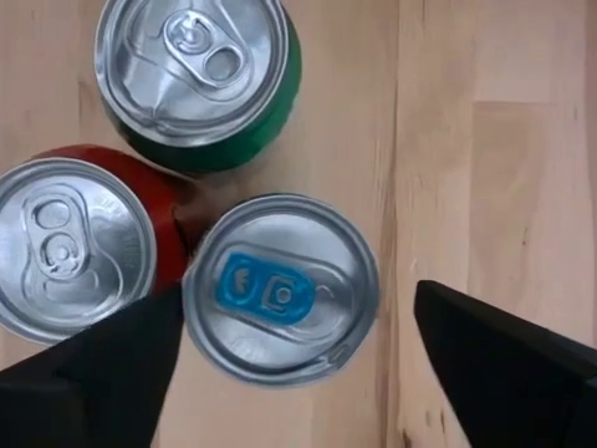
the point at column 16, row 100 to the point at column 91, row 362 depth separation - 15.8 centimeters
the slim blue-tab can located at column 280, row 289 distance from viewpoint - 10.5 centimeters
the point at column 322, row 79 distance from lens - 23.6 centimeters
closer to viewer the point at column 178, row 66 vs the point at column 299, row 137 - The point at column 178, row 66
